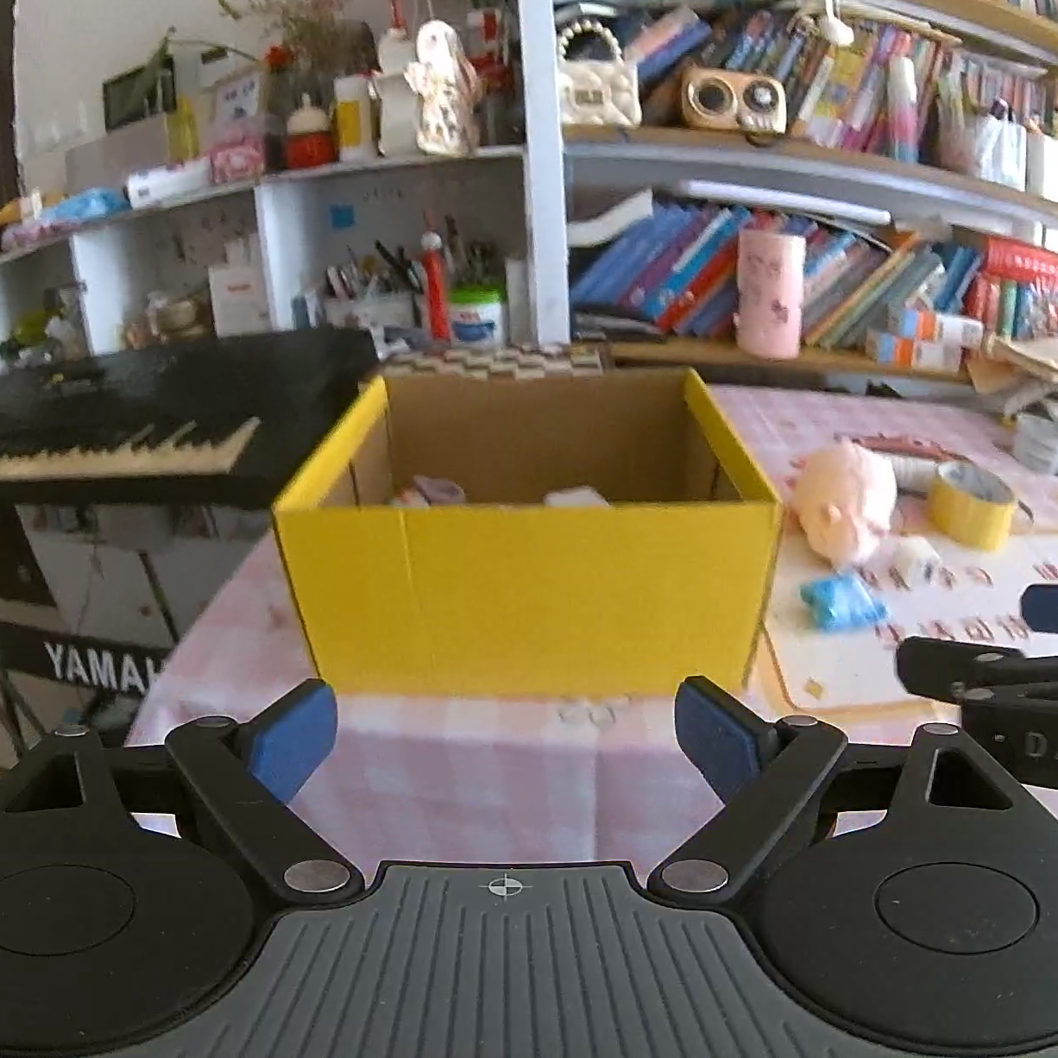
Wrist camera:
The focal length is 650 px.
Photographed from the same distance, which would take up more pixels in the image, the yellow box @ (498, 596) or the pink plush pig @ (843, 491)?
The yellow box.
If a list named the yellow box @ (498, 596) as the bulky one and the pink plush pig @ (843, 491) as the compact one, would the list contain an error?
No.
